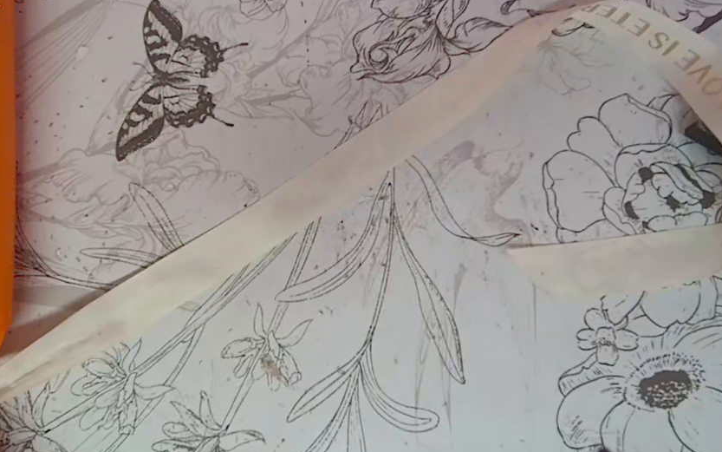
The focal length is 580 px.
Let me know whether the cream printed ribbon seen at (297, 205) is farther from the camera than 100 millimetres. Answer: yes
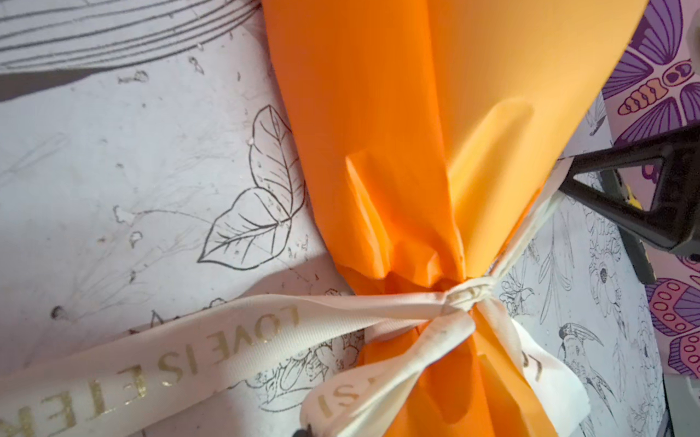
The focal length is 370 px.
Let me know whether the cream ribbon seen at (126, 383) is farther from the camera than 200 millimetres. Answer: no
